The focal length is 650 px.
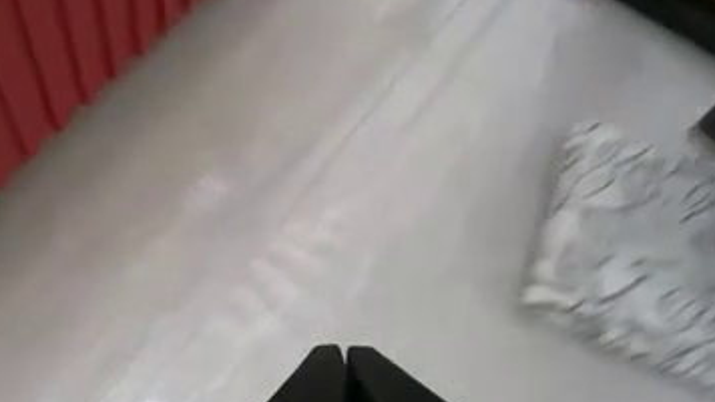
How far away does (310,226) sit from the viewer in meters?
0.514

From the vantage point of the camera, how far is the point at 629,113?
639 millimetres

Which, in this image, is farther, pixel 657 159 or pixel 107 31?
pixel 657 159

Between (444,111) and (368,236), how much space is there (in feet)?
0.499

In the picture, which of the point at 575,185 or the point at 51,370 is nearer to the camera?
the point at 51,370

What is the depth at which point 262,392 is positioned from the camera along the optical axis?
0.435m

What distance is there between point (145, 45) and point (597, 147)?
382 millimetres

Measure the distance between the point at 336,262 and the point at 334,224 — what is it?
0.034m

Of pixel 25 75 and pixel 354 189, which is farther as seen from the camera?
pixel 354 189

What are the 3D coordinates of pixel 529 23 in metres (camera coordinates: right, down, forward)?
(0.166, -0.173, 0.685)

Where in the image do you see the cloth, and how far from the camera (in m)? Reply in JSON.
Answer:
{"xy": [659, 260], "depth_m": 0.554}

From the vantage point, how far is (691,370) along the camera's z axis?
1.688ft

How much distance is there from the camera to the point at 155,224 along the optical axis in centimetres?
49.1

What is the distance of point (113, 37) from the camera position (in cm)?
43.7

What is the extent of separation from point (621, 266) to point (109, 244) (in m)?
0.404

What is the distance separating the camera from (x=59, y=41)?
0.388 m

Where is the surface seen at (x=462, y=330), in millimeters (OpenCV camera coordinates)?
(77, 98, 492)

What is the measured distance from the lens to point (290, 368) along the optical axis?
17.64 inches
